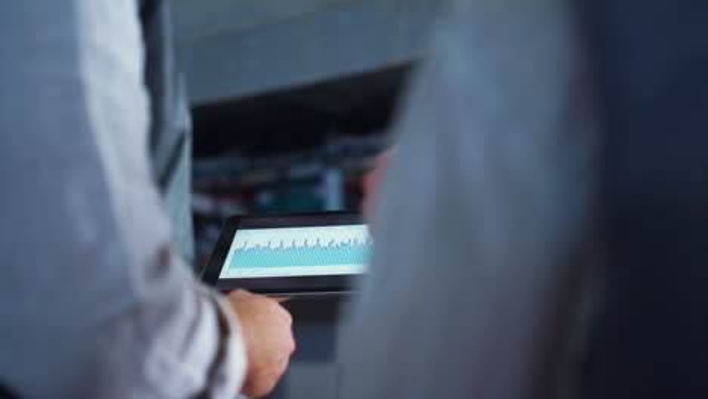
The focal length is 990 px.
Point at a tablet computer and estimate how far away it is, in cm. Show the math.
Pixel: (291, 253)
Edges: (209, 260), (371, 247)
Apparent span = √((371 − 209)² + (260 − 247)²) = 163 px
Physical span ≈ 18.5 cm
Distance from the camera = focal length × physical span ÷ apparent span = 990 × 18.5 ÷ 163 = 112.4 cm
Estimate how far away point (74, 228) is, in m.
0.769
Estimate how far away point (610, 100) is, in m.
0.704
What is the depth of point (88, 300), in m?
0.767
